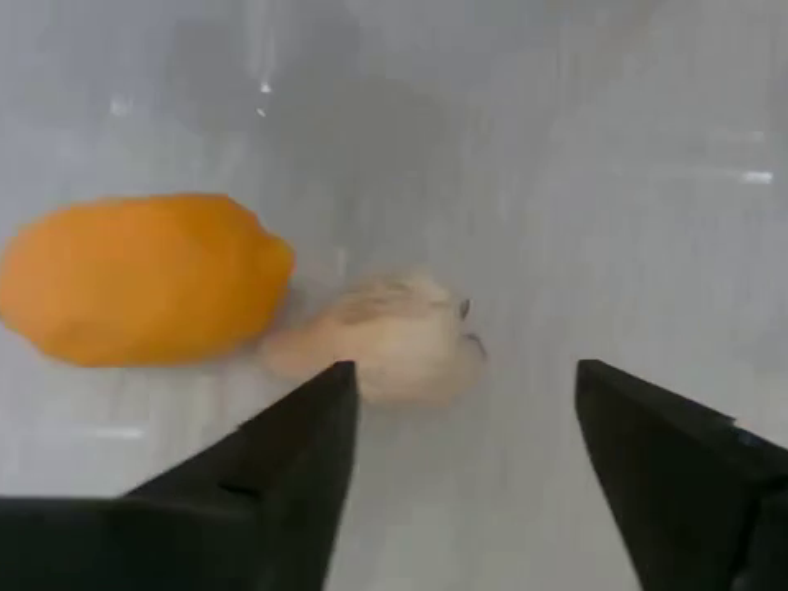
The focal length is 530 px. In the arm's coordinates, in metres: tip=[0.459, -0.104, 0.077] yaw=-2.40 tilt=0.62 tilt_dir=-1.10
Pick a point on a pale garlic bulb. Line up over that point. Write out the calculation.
Pale garlic bulb: at (381, 335)
Where the gripper would land: (410, 408)
Error right in the picture ≈ -0.014 m
Error up in the picture ≈ 0.017 m
Picture right, in the arm's axes = (cos(yaw), sin(yaw)) = (cos(-2.40), sin(-2.40)) = (-0.737, -0.675)
Picture up, in the arm's axes = (-sin(yaw), cos(yaw)) = (0.675, -0.737)
Move = error right × picture right + error up × picture up = -0.014 × (-0.737, -0.675) + 0.017 × (0.675, -0.737) = (0.022, -0.003) m
New position = tip + move = (0.459, -0.104) + (0.022, -0.003) = (0.481, -0.107) m
Distance to move = √(0.022² + (-0.003)²) = 0.022 m
Lined up to begin with (within 0.02 m)? 0.022 ≥ 0.02, so no
